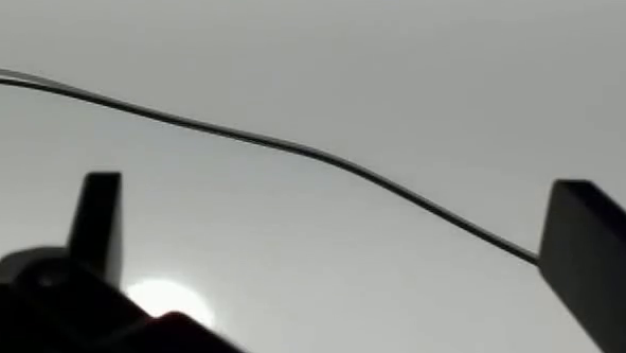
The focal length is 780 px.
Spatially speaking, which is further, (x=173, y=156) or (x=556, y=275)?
(x=173, y=156)

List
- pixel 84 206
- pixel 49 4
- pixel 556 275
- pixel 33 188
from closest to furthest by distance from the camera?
pixel 84 206 → pixel 556 275 → pixel 49 4 → pixel 33 188

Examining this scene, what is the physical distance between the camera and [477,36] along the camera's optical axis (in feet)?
1.581

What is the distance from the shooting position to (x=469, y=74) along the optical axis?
490 millimetres

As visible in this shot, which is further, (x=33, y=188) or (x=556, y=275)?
(x=33, y=188)

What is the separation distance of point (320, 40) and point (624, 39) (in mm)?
174

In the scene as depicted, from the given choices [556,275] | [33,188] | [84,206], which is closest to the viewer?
[84,206]

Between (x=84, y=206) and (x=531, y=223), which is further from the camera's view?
(x=531, y=223)

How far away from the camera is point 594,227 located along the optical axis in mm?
151

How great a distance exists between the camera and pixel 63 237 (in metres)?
0.546

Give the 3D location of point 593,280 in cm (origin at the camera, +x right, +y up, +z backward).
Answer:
(5.0, -1.8, -15.2)

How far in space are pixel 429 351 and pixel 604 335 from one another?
1.351 ft

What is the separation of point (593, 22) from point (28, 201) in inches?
15.24

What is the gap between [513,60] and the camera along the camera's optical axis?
0.485 metres

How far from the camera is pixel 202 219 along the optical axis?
53.4 centimetres

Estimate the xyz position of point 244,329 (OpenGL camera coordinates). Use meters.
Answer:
(-0.050, -0.107, -0.557)

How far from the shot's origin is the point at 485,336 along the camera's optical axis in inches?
21.41

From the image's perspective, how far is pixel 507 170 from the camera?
1.662 feet

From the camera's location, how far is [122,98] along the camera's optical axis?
511 millimetres

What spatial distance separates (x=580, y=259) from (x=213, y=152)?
1.251 ft

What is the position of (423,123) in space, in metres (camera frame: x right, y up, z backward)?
(0.067, 0.034, -0.501)

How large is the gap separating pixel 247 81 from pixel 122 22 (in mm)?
91

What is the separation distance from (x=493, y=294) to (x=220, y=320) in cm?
18.4
